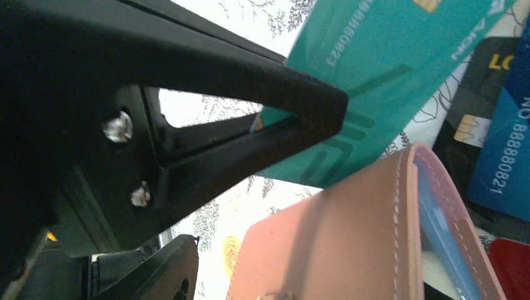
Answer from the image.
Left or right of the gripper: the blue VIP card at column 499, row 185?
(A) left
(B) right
B
